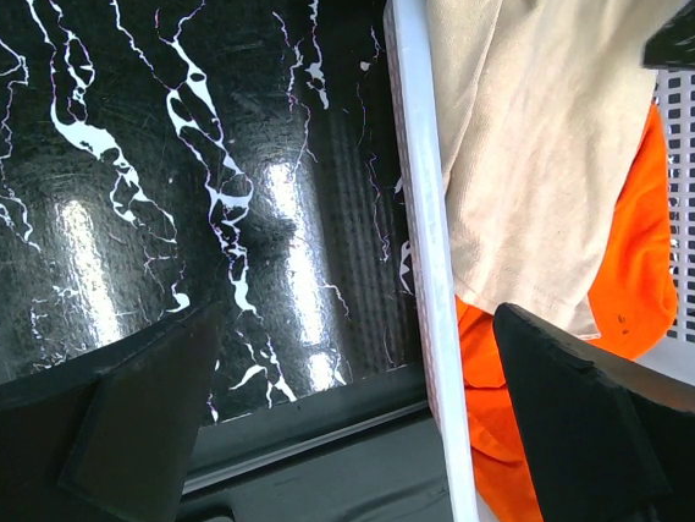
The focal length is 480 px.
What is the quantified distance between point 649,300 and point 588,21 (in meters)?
0.202

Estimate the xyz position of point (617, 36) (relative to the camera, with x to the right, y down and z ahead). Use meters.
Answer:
(0.153, -0.127, 0.260)

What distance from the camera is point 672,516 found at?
67 millimetres

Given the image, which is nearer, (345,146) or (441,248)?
(441,248)

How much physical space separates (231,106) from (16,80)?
0.332 ft

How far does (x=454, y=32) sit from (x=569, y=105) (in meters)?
0.111

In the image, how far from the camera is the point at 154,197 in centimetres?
26.0

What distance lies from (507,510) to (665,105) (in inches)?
11.45

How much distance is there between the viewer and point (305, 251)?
11.46 inches

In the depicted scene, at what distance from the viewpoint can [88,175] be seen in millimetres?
249

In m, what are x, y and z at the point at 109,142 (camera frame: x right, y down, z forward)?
(-0.124, -0.062, 0.249)

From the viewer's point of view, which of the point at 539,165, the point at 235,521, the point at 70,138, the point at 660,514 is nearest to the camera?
the point at 660,514

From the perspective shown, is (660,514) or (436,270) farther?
(436,270)

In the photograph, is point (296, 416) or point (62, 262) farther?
point (296, 416)

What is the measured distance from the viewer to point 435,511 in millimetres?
348

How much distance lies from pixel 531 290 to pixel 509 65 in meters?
0.137

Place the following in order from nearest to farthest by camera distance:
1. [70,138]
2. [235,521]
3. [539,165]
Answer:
[70,138] → [539,165] → [235,521]

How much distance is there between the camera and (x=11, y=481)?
2.56 inches

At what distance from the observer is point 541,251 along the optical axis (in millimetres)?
294

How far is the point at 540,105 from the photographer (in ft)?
0.837

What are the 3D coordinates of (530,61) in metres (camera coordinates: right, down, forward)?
(0.097, -0.105, 0.245)

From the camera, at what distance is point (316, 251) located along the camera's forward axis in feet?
0.962

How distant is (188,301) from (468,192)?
166 millimetres
